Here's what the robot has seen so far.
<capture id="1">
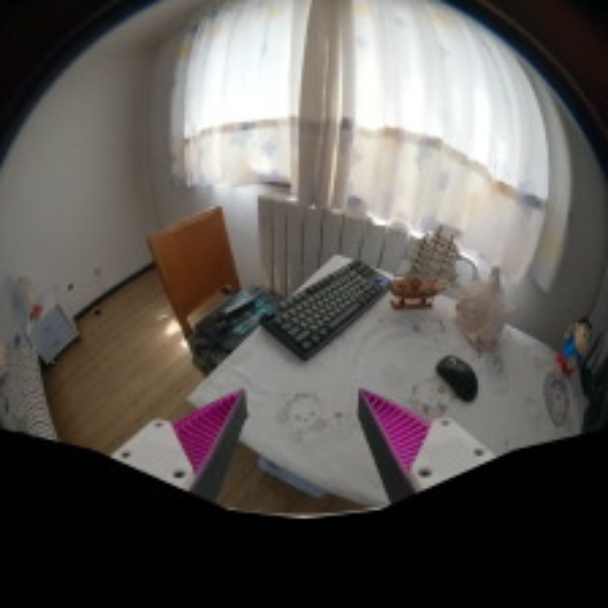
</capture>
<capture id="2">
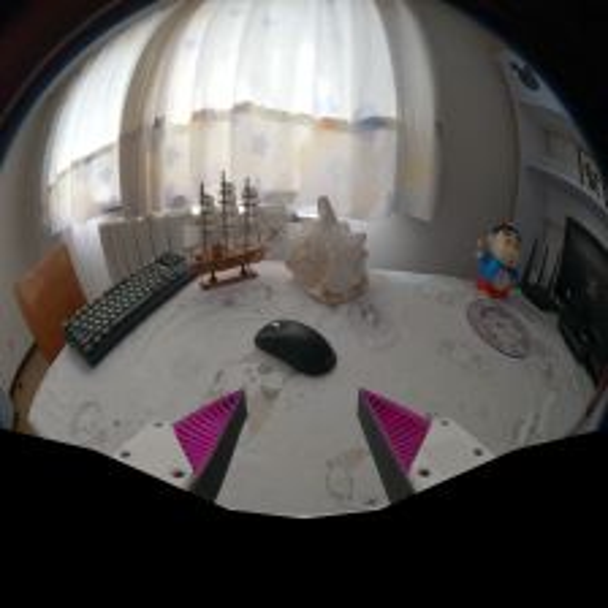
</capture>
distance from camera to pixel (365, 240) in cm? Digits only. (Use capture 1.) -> 85.6
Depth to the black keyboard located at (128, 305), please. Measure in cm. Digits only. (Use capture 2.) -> 34.7
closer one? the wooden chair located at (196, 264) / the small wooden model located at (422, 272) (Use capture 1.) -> small wooden model
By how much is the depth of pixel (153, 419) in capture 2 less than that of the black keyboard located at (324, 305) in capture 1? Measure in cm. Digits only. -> 31.1
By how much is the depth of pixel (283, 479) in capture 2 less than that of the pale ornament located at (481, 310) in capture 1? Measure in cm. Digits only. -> 29.4
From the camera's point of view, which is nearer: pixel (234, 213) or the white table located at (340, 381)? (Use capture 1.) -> white table located at (340, 381)
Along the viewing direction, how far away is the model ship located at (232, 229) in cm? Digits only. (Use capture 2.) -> 44.1
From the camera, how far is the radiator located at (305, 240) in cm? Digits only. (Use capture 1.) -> 99.8
